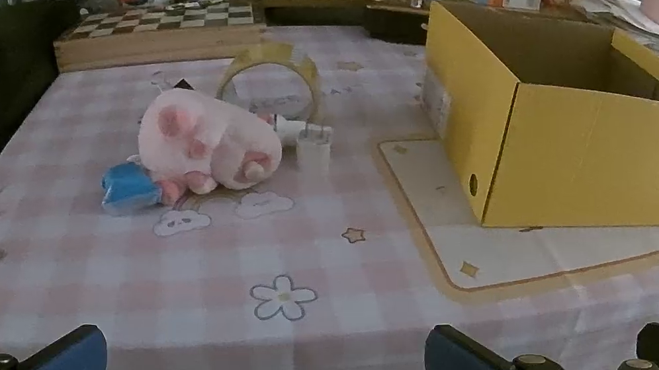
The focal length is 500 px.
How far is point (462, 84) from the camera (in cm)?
38.1
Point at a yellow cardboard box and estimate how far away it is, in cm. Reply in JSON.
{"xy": [563, 123], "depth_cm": 28.7}
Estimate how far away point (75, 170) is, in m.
0.43
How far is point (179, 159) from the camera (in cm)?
35.8
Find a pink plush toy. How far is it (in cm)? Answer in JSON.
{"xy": [199, 141], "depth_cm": 34.8}
